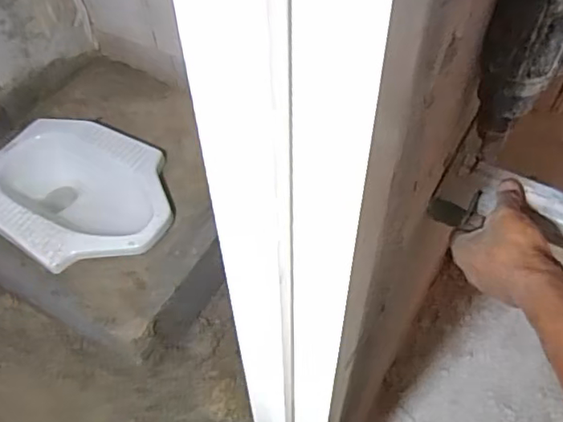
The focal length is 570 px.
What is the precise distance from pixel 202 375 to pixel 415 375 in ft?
1.599

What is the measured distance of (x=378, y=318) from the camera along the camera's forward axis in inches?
43.68

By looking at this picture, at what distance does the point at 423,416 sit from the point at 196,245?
593 millimetres

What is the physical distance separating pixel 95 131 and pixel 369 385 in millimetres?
920

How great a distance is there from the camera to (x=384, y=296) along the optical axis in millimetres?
1104

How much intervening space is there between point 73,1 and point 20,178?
0.519m

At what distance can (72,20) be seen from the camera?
1.569 meters

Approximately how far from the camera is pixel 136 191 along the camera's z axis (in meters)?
1.354

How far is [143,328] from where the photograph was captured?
1.173 meters

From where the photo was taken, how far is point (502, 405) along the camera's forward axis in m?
1.139

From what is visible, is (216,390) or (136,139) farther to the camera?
(136,139)

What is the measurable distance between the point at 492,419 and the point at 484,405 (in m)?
0.030

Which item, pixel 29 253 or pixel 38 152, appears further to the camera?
pixel 38 152

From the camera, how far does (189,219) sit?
1.322 meters

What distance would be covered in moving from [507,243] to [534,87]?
0.396 feet

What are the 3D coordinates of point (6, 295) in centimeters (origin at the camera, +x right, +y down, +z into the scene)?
(-70.7, 21.8, 143.4)

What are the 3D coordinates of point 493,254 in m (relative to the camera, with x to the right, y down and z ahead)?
(0.170, 0.035, 0.462)

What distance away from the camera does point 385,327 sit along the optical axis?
1115mm

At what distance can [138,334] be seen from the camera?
1175 mm

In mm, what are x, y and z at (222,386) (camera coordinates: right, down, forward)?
(-138, 406, 1311)

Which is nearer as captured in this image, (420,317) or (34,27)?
(420,317)
